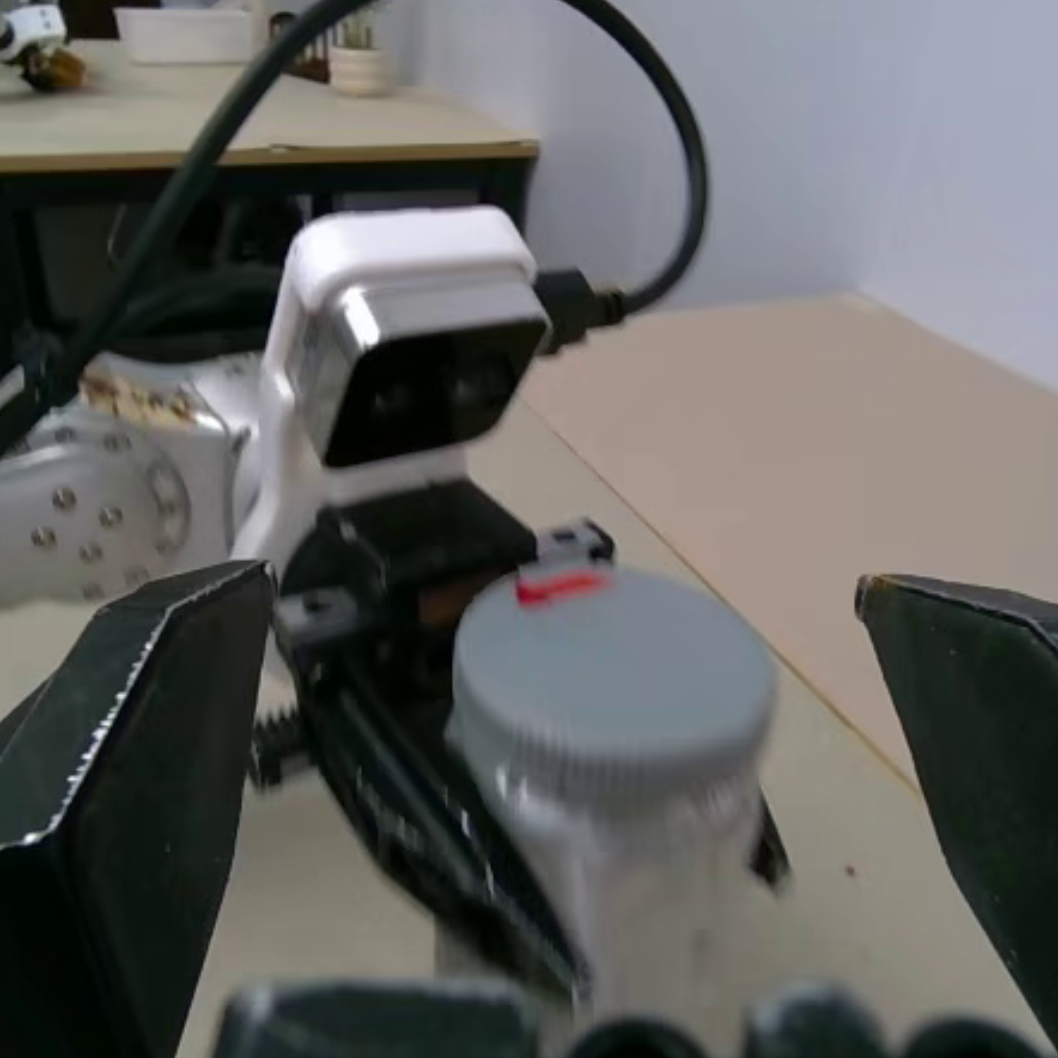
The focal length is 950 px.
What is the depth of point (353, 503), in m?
0.200
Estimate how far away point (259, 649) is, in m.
0.096
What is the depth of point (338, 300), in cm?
16.0
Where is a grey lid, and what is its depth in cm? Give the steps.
Position in the image: (630, 688)
Edge pixels: (455, 684), (774, 684)
Size in the image = 774 − 455 = 319 px
True size ≈ 4.6 cm
Depth = focal length × true size / size in the image = 950 × 4.6 / 319 = 13.7 cm
